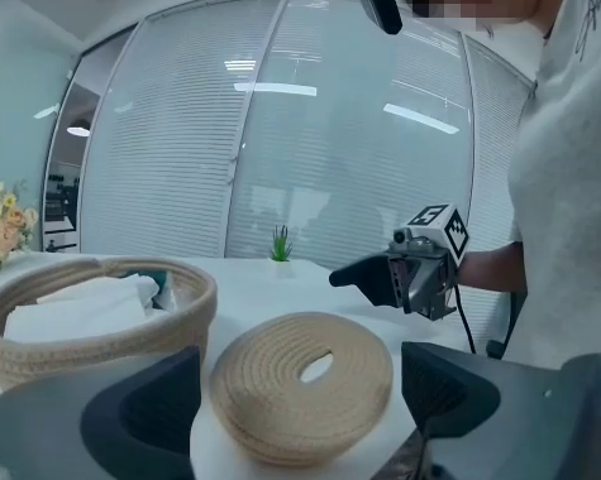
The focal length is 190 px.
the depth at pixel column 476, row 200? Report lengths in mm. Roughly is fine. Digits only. 718
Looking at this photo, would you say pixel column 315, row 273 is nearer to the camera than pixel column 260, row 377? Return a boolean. false
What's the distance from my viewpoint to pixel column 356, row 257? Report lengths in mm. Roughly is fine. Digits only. 781
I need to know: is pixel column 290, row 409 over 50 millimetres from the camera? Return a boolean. true
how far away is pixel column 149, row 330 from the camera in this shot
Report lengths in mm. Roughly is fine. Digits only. 89
